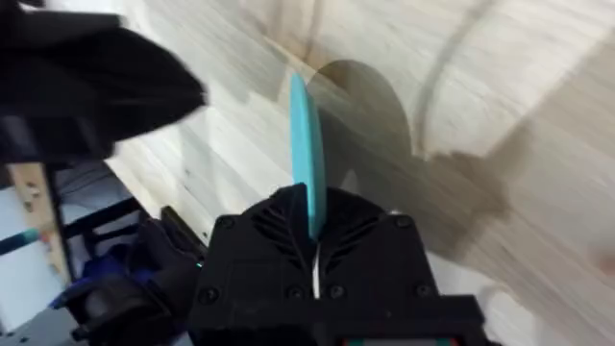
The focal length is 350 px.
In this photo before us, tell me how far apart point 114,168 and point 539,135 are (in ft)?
1.909

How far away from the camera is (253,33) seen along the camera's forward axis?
10.04 inches

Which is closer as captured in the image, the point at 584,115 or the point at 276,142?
the point at 584,115

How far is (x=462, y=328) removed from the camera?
103mm

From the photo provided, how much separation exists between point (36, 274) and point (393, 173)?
2314 millimetres

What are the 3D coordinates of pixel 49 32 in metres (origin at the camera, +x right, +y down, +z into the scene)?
(-0.140, -0.072, 0.187)

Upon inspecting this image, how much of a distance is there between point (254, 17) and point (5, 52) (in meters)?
0.143

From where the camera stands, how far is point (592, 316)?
0.570ft

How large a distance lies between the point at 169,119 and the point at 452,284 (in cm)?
19.7

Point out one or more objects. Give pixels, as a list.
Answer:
- plate (307, 158)

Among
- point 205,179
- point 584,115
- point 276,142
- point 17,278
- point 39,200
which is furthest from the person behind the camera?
point 17,278

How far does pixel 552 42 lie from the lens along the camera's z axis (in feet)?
0.473

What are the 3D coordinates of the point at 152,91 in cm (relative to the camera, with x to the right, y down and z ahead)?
(-8.6, -4.1, 18.9)

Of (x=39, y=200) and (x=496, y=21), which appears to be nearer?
(x=496, y=21)

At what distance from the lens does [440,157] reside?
195 millimetres

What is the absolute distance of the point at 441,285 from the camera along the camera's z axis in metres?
0.226

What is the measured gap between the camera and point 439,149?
0.194 metres

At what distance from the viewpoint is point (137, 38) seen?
0.208 metres
